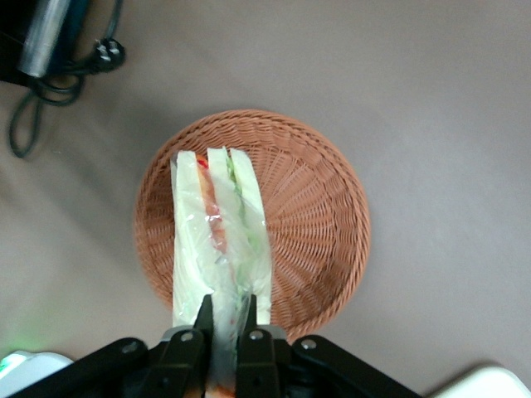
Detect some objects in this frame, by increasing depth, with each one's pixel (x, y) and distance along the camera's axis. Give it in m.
black electronic device: [38, 50]; 0.346 m
brown wicker basket: [317, 216]; 0.414 m

